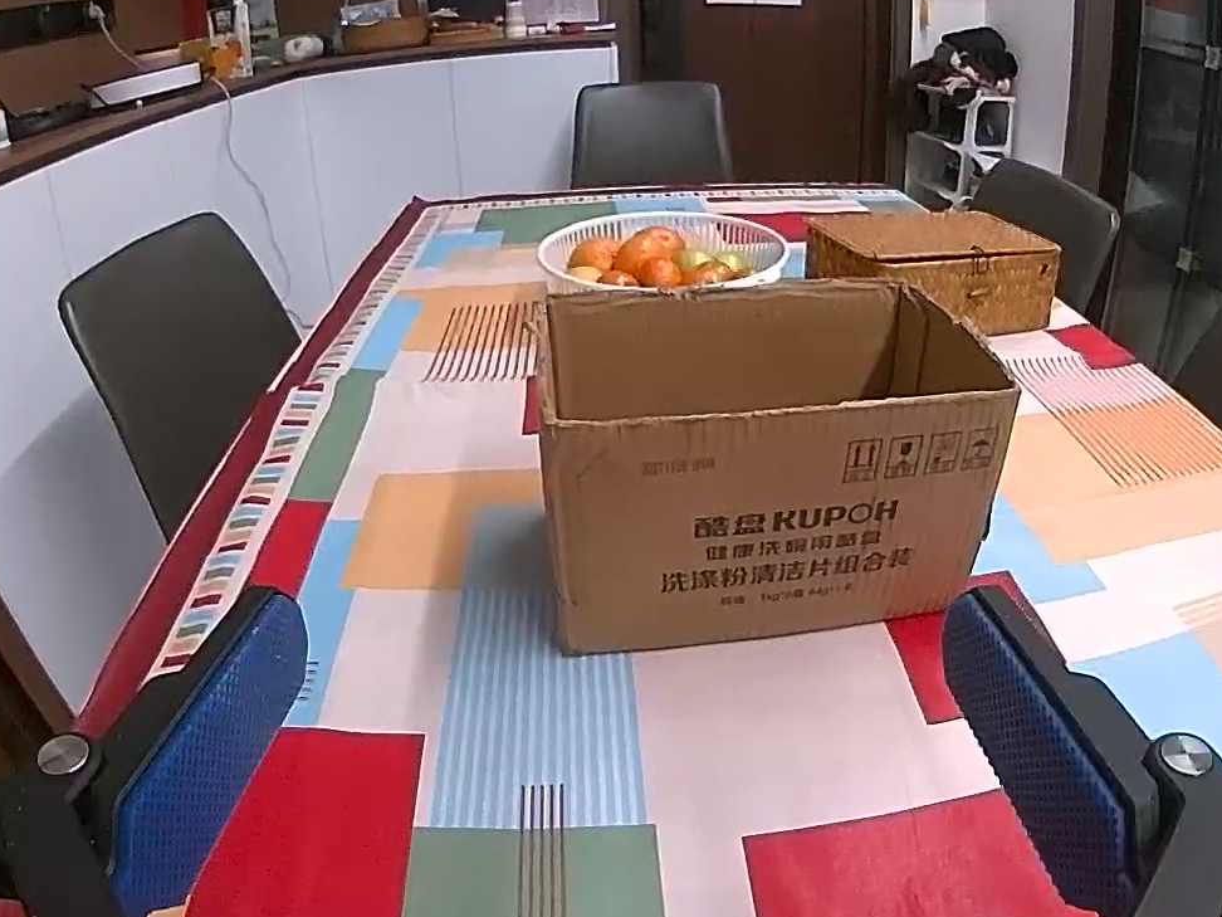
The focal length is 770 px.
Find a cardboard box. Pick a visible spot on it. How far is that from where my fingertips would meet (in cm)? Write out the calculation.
Where the fingertips would meet: pixel (622, 574), depth ≈ 13.1 cm
Cardboard box: pixel (778, 474), depth ≈ 34.7 cm
Forward = object depth − fingertip depth = 34.7 − 13.1 = 21.6 cm
Right of the fingertips ≈ 7.1 cm
Down from the fingertips ≈ 1.2 cm
Total distance = √(forward² + right² + down²) = √(21.6² + 7.1² + 1.2²) = 22.8 cm
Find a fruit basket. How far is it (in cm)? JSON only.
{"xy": [661, 261], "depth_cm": 72.6}
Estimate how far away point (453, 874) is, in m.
0.280
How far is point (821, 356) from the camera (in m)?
0.484
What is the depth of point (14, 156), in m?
0.887
